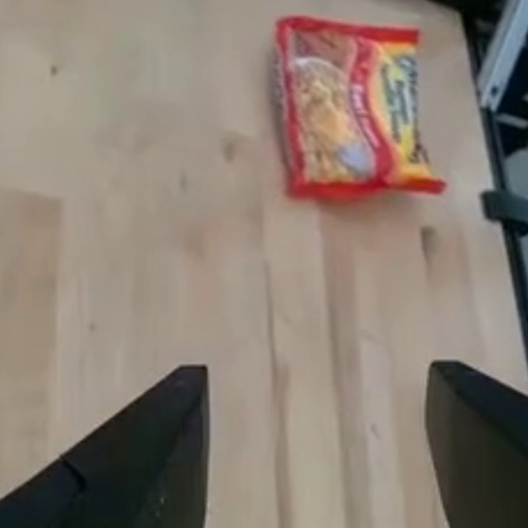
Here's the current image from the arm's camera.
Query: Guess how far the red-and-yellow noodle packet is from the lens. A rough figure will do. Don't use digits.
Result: Fifty-six centimetres
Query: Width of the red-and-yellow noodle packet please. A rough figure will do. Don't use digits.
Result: Eleven centimetres
